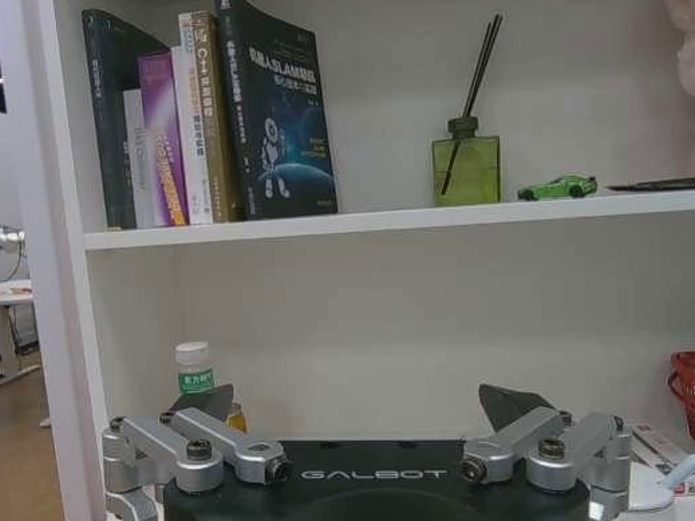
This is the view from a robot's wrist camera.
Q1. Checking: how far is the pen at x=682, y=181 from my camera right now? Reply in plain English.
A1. Its depth is about 61.7 cm.

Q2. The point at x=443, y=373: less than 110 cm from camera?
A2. Yes.

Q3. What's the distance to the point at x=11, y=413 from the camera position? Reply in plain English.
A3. Around 315.8 cm.

